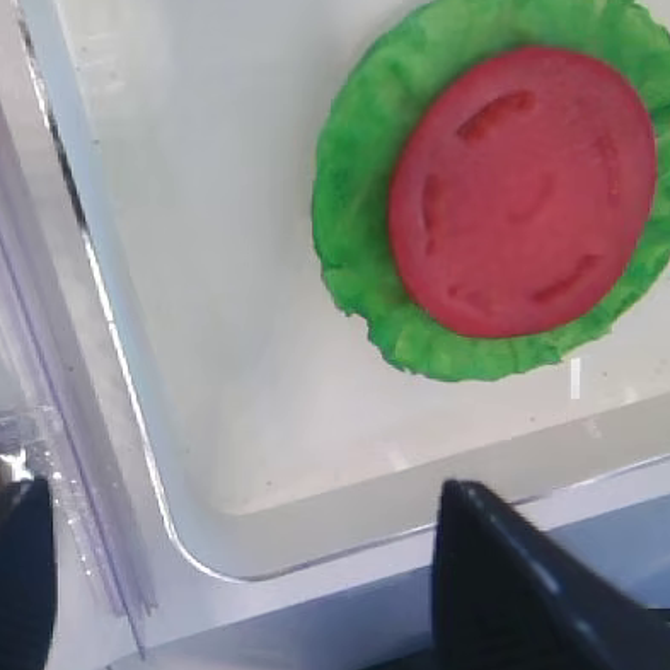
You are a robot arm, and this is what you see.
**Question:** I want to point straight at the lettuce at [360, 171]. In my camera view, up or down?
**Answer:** Up

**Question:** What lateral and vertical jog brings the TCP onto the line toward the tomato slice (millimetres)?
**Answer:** Right by 81 mm and up by 18 mm

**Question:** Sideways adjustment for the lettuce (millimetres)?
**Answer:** Right by 35 mm

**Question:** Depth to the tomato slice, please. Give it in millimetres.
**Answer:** 240 mm

